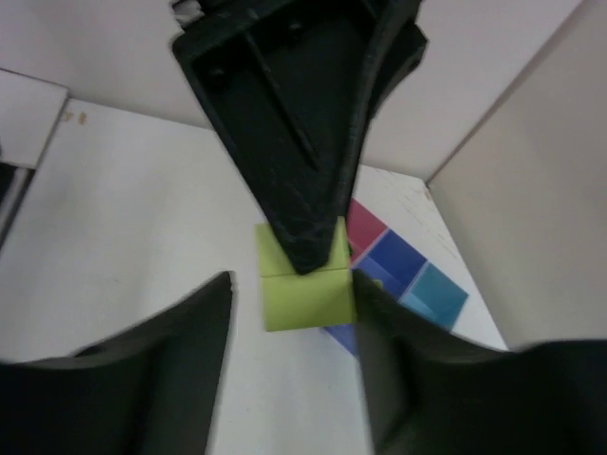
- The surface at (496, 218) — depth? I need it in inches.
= 28
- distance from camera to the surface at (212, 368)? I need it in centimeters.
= 12
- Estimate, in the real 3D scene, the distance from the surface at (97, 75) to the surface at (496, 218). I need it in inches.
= 29
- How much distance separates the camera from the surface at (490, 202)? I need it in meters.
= 0.72
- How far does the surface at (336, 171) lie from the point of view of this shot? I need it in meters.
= 0.13
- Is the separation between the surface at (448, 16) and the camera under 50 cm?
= No.
